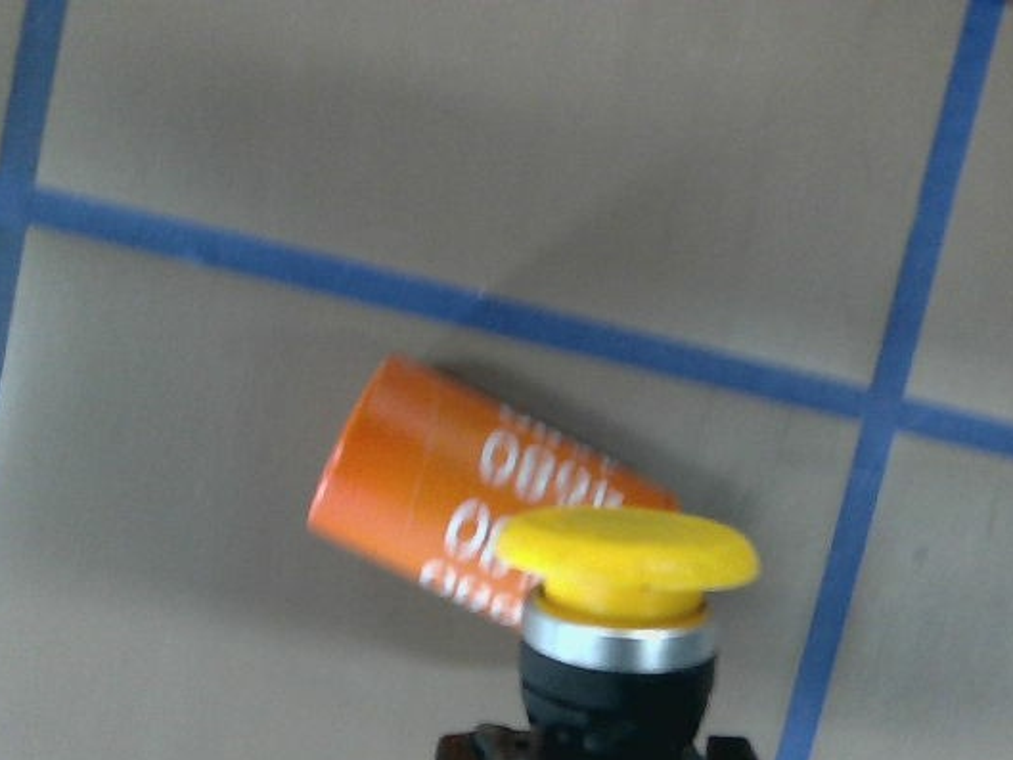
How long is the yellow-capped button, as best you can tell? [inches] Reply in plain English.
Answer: I'd say 1.6 inches.
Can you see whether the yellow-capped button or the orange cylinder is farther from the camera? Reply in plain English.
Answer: Probably the orange cylinder.
